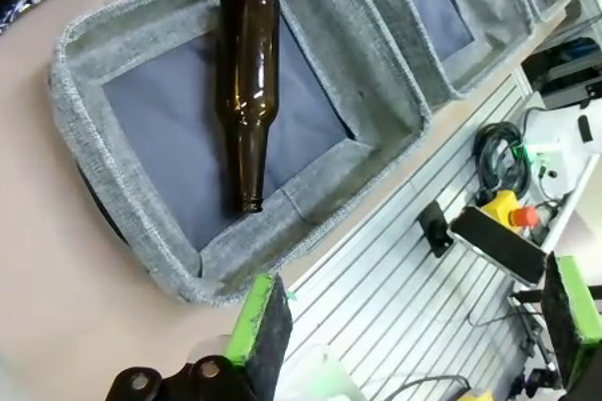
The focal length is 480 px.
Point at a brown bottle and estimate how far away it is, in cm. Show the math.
Location: (248, 39)
Edges: (216, 98), (278, 100)
Span in the image = sqrt((278 - 216)**2 + (100 - 98)**2) = 62 px
Actual span ~ 5.3 cm
Depth = focal length * actual span / span in the image = 480 * 5.3 / 62 = 41.0 cm
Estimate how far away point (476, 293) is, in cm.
82.1
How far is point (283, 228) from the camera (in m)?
0.420
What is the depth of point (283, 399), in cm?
53.8
